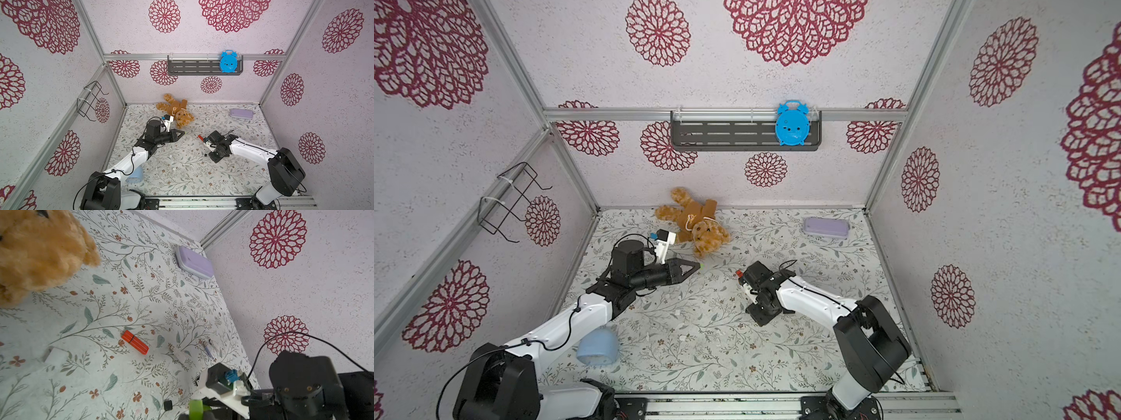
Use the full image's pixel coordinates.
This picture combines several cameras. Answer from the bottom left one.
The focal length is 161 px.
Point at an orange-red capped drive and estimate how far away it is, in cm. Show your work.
Position in the image: (135, 342)
Endpoints: (123, 333), (147, 351)
Apparent size = √((147 - 123)² + (351 - 333)²) = 30 px
True size ≈ 5.3 cm
Depth = focal length · true size / apparent size = 161 · 5.3 / 30 = 28.4 cm
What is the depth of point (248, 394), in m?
0.244
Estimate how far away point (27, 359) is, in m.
0.190
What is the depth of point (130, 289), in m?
0.339
